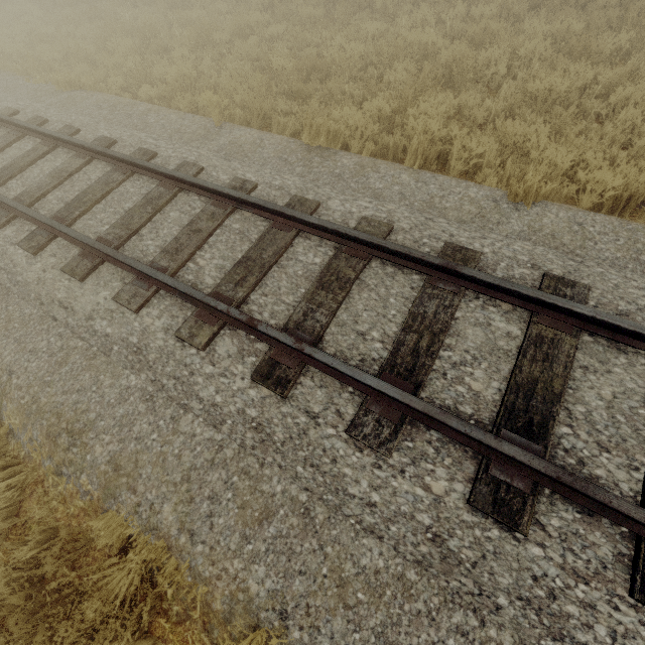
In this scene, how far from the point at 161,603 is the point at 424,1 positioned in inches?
520

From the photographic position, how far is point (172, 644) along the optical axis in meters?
2.79

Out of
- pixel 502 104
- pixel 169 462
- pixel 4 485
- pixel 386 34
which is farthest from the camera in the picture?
pixel 386 34

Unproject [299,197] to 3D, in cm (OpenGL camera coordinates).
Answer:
(-32, 174, -448)

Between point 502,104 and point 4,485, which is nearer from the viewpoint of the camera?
point 4,485

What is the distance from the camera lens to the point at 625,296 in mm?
3256

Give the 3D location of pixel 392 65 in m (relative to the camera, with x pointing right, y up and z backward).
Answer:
(1.54, 5.65, -7.07)

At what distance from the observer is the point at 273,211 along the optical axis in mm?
4188

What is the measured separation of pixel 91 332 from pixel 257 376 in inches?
89.8

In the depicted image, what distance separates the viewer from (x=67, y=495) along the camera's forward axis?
3.40m

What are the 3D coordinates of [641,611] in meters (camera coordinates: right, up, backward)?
(2.10, -1.90, -2.12)

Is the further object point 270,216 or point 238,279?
point 270,216

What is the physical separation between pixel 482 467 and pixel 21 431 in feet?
15.7

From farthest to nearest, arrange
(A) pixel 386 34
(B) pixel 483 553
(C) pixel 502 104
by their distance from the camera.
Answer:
(A) pixel 386 34 → (C) pixel 502 104 → (B) pixel 483 553

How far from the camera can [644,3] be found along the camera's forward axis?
6648 mm

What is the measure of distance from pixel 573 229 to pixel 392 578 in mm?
4267

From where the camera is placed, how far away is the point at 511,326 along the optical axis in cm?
323

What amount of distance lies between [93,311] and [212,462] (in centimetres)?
246

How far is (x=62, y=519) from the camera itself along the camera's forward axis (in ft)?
11.0

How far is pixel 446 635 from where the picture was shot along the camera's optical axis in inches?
89.6

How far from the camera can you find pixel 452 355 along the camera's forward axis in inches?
124

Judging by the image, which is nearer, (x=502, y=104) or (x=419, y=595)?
(x=419, y=595)

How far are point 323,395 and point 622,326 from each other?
275 cm
